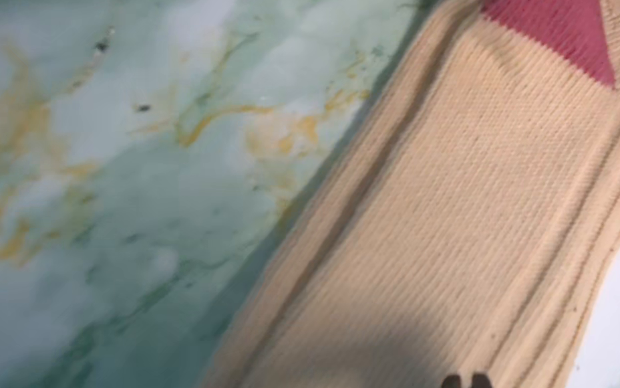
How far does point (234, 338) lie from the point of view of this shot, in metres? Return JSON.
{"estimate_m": 0.103}
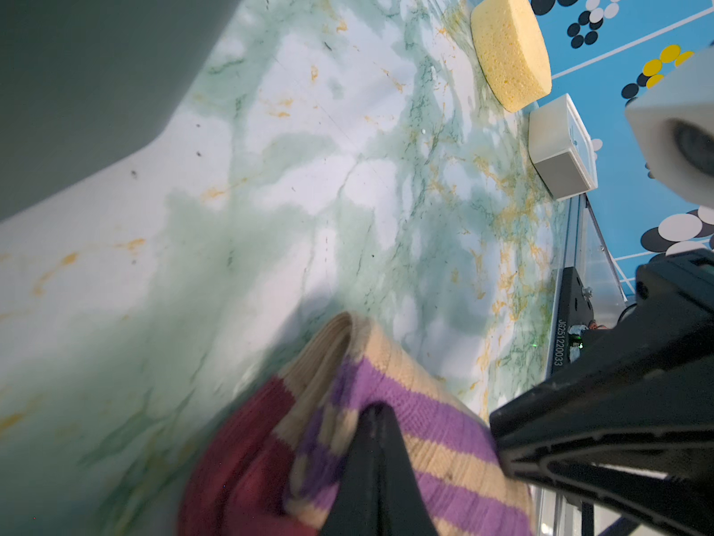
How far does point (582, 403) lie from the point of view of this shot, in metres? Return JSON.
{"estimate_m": 0.103}
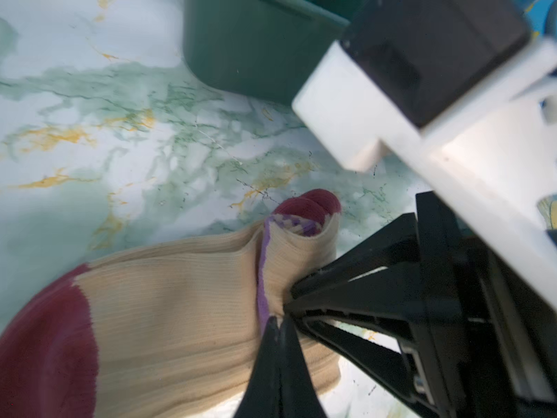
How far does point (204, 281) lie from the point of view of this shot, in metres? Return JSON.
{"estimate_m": 0.132}
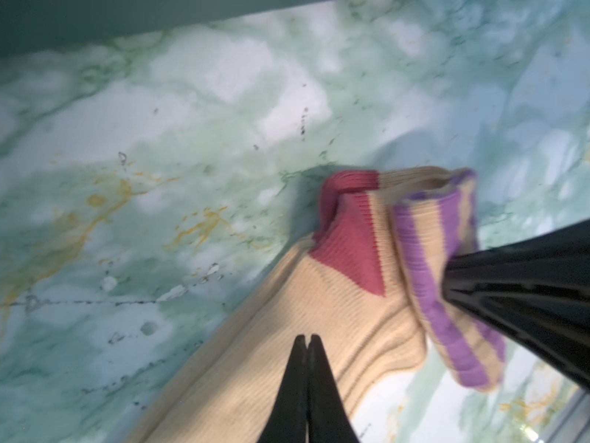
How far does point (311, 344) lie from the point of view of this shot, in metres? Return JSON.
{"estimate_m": 0.089}
